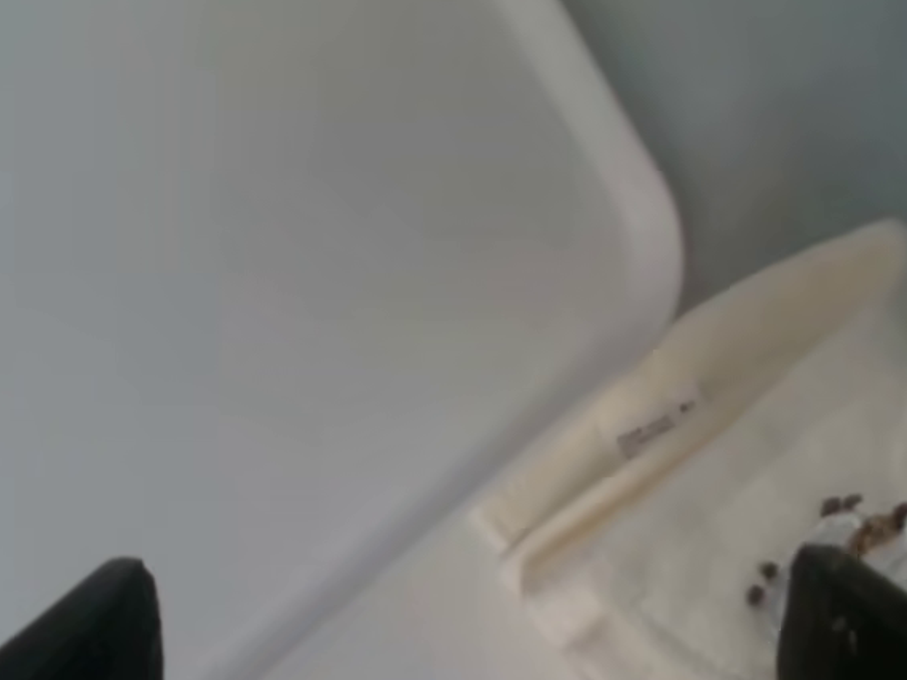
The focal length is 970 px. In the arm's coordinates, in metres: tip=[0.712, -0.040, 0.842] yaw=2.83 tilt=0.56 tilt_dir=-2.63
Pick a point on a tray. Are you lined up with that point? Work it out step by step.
Tray: pixel (233, 254)
Where the gripper would land: (256, 484)
Gap right in the image ≈ -0.006 m
Gap up in the image ≈ 0.054 m
Image right, in the arm's axes = (cos(yaw), sin(yaw)) = (cos(2.83), sin(2.83)) = (-0.952, 0.307)
Image up, in the arm's axes = (-sin(yaw), cos(yaw)) = (-0.307, -0.952)
Move = gap right × image right + gap up × image up = -0.006 × (-0.952, 0.307) + 0.054 × (-0.307, -0.952) = (-0.011, -0.053) m
Goal = tip + move = (0.712, -0.040) + (-0.011, -0.053) = (0.701, -0.093) m
Length of the move = √((-0.011)² + (-0.053)²) = 0.054 m
Lined up (within 0.02 m)? 0.054 ≥ 0.02, so no
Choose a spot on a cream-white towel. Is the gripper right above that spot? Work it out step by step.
Cream-white towel: pixel (711, 510)
Where the gripper would land: (256, 484)
Gap right in the image ≈ 0.126 m
Gap up in the image ≈ -0.014 m
Image right, in the arm's axes = (cos(yaw), sin(yaw)) = (cos(2.83), sin(2.83)) = (-0.952, 0.307)
Image up, in the arm's axes = (-sin(yaw), cos(yaw)) = (-0.307, -0.952)
Move = gap right × image right + gap up × image up = 0.126 × (-0.952, 0.307) + (-0.014) × (-0.307, -0.952) = (-0.116, 0.052) m
Goal = tip + move = (0.712, -0.040) + (-0.116, 0.052) = (0.596, 0.012) m
Length of the move = √((-0.116)² + 0.052²) = 0.127 m
Lined up (within 0.02 m)? 0.127 ≥ 0.02, so no
